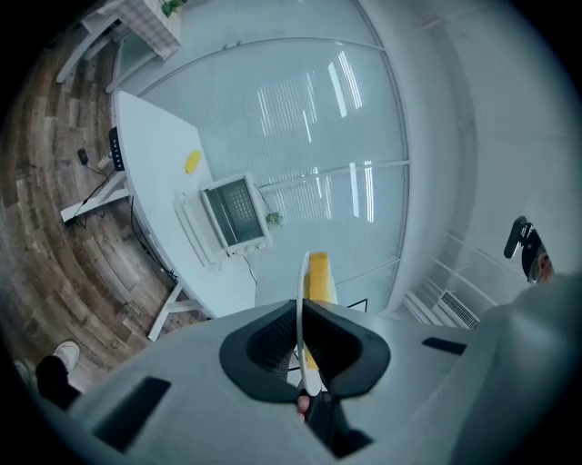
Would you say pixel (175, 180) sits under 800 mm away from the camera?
Yes.
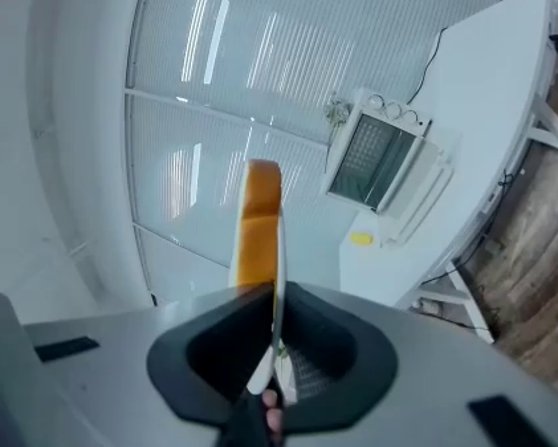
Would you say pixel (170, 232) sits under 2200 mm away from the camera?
Yes.
